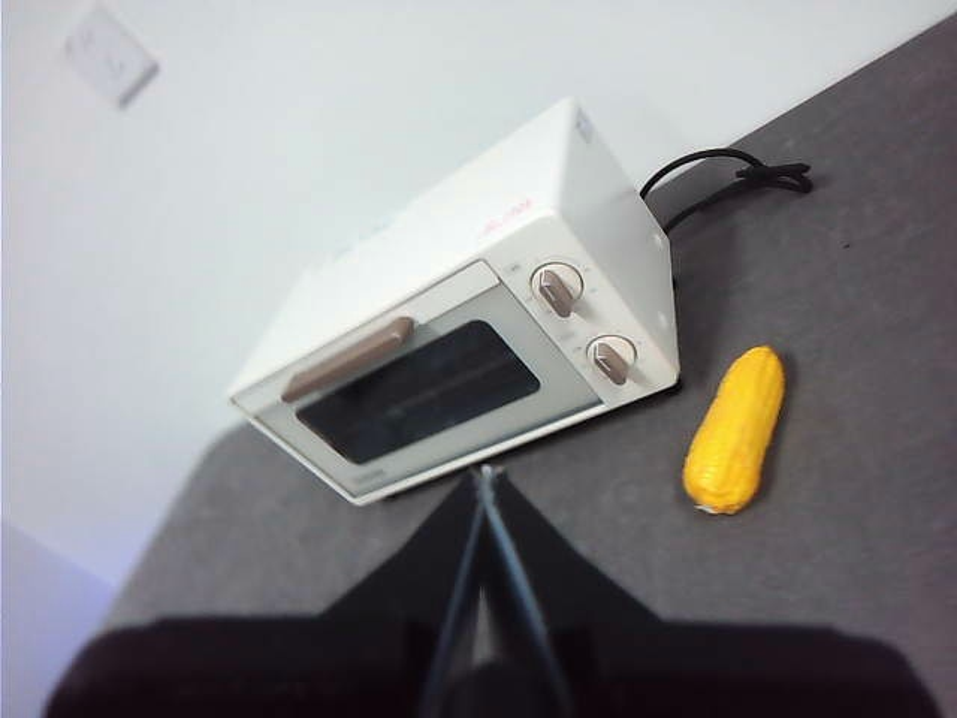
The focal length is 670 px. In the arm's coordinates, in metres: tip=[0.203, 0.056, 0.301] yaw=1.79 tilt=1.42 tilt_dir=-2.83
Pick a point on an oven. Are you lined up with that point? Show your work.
Oven: at (449, 328)
Where the gripper would land if lowered vertically: below the image
Offset right in the image ≈ -0.111 m
Offset up in the image ≈ 0.349 m
Image right, in the arm's axes = (cos(yaw), sin(yaw)) = (cos(1.79), sin(1.79)) = (-0.217, 0.976)
Image up, in the arm's axes = (-sin(yaw), cos(yaw)) = (-0.976, -0.217)
Move = offset right * image right + offset up * image up = -0.111 * (-0.217, 0.976) + 0.349 * (-0.976, -0.217) = (-0.317, -0.184) m
Target = tip + move = (0.203, 0.056) + (-0.317, -0.184) = (-0.114, -0.128) m
Length of the move = sqrt((-0.317)^2 + (-0.184)^2) = 0.367 m
Lined up (within 0.02 m)? 0.367 >= 0.02, so no
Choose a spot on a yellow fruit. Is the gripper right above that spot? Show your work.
Yellow fruit: at (737, 431)
Where the gripper would land if lowered vertically: below the image
Offset right in the image ≈ 0.040 m
Offset up in the image ≈ 0.247 m
Image right, in the arm's axes = (cos(yaw), sin(yaw)) = (cos(1.79), sin(1.79)) = (-0.217, 0.976)
Image up, in the arm's axes = (-sin(yaw), cos(yaw)) = (-0.976, -0.217)
Move = offset right * image right + offset up * image up = 0.040 * (-0.217, 0.976) + 0.247 * (-0.976, -0.217) = (-0.250, -0.015) m
Target = tip + move = (0.203, 0.056) + (-0.250, -0.015) = (-0.047, 0.041) m
Length of the move = sqrt((-0.250)^2 + (-0.015)^2) = 0.250 m
Lined up (within 0.02 m)? 0.250 >= 0.02, so no
